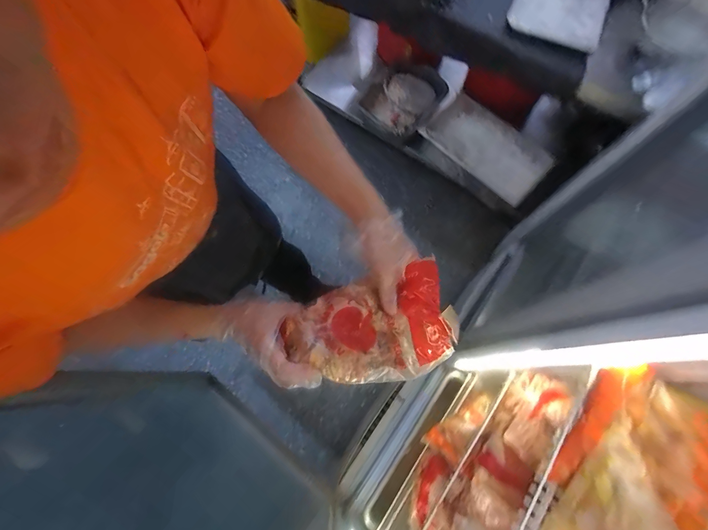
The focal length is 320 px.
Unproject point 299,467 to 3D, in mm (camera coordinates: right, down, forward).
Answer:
(-169, 628, 990)

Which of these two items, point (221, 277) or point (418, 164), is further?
point (418, 164)

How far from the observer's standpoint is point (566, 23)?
0.884 metres

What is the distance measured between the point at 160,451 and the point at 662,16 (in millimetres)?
1853

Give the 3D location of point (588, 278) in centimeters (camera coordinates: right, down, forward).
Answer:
(82.6, 4.9, 112.5)

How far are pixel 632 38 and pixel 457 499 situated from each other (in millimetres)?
1201

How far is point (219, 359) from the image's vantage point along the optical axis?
138.8cm

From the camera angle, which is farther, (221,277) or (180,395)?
(180,395)

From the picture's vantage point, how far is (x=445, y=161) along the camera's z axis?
1.446m

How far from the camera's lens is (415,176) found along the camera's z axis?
157.7 cm

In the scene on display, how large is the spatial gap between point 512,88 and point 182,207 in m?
1.784

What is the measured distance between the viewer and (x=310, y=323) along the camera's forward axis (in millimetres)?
433

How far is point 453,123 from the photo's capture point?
156.4cm

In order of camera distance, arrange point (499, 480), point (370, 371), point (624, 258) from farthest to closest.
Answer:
point (624, 258), point (499, 480), point (370, 371)

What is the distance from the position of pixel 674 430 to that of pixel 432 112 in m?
1.383

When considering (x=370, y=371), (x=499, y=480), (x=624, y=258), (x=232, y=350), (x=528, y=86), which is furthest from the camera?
(x=232, y=350)

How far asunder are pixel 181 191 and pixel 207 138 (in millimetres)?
73

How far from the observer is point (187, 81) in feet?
0.889

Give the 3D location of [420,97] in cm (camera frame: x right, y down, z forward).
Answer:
(30.0, -75.7, 143.8)

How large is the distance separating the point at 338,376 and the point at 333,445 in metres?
0.969

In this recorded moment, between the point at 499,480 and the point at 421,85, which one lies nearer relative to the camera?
the point at 499,480

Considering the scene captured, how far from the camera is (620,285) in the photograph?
3.462 ft

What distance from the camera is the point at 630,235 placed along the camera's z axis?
1.033 metres
